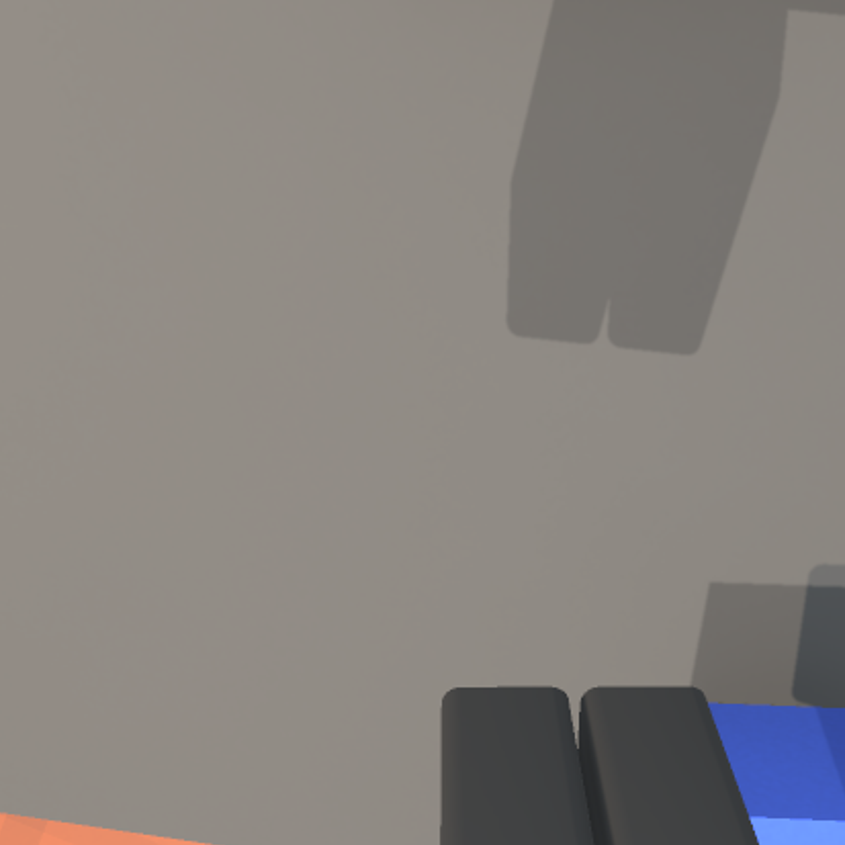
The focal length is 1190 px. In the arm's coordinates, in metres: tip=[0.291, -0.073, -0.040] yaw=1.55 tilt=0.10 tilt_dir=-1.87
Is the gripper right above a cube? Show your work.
Cube: at (821, 801)
Spot straight below the gripper: (569, 549)
Error right in the image ≈ 0.025 m
Error up in the image ≈ -0.017 m
Image right, in the arm's axes = (cos(yaw), sin(yaw)) = (cos(1.55), sin(1.55)) = (0.021, 1.000)
Image up, in the arm's axes = (-sin(yaw), cos(yaw)) = (-1.000, 0.021)
Move = error right × image right + error up × image up = 0.025 × (0.021, 1.000) + (-0.017) × (-1.000, 0.021) = (0.018, 0.025) m
New position = tip + move = (0.291, -0.073) + (0.018, 0.025) = (0.309, -0.048) m
Distance to move = √(0.018² + 0.025²) = 0.031 m
Lined up (within 0.02 m)? 0.031 ≥ 0.02, so no
